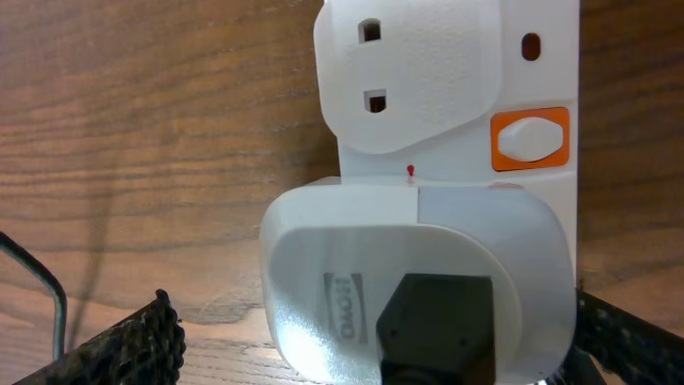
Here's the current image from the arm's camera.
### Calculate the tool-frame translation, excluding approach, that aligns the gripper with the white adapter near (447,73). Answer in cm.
Go 2.8 centimeters right and 6.2 centimeters up.

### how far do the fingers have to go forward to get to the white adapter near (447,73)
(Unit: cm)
The white adapter near (447,73) is 2.0 centimeters ahead.

